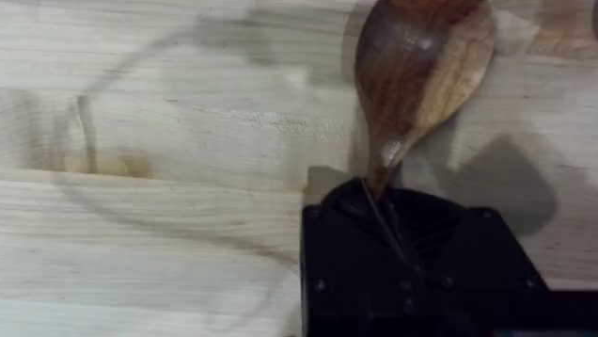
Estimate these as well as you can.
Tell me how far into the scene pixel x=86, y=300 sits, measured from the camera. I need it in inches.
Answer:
8.9 inches.
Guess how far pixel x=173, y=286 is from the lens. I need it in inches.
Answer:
8.7 inches.
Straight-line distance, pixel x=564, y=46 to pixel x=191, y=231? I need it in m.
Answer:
0.242 metres.
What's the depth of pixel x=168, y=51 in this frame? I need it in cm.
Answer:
19.0 centimetres.
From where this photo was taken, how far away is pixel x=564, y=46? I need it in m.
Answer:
0.193 metres.
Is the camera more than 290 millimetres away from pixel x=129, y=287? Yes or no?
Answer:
No.
